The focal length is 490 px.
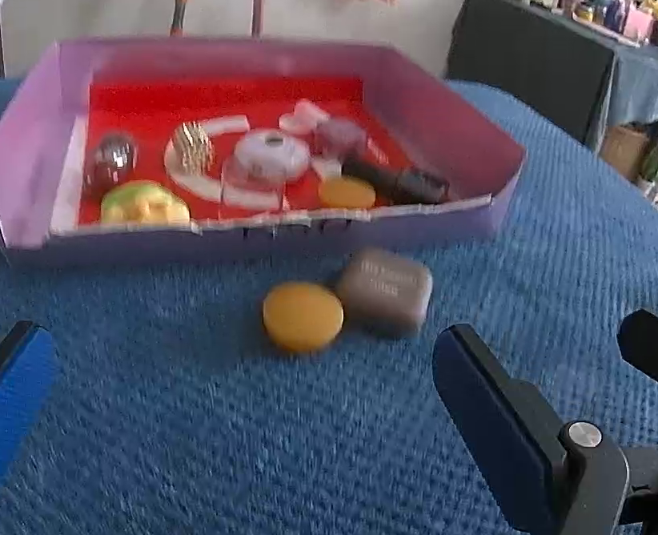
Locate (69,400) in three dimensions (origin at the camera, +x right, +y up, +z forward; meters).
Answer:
(-0.106, -0.060, 0.183)

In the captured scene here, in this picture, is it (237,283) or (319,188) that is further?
(319,188)

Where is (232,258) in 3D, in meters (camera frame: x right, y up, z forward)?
(-0.052, 0.005, 0.263)

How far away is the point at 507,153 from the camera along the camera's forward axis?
308mm

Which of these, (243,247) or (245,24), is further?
(245,24)

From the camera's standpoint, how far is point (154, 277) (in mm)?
250

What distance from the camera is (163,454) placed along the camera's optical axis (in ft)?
0.580

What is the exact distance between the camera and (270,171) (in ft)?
1.080

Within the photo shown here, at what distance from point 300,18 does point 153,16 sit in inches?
17.39

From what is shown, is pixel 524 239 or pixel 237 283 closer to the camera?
pixel 237 283

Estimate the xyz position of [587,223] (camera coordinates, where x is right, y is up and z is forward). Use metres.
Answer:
(0.220, 0.029, 0.376)

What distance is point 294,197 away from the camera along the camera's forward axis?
33.0 cm

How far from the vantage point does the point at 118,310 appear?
0.226 meters

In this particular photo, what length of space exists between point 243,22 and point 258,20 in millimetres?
131

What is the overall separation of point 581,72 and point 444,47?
2.002 ft

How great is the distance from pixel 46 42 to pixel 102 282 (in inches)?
50.43

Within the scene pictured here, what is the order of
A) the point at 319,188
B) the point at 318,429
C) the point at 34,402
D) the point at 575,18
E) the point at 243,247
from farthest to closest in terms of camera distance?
the point at 575,18
the point at 319,188
the point at 243,247
the point at 318,429
the point at 34,402

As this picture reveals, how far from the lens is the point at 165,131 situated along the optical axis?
1.216 feet

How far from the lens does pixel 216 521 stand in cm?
16.1

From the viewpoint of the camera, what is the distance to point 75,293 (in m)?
0.228

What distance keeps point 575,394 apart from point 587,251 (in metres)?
0.145

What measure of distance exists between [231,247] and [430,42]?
156.5 cm

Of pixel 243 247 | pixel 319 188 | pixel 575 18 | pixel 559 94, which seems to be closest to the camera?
pixel 243 247
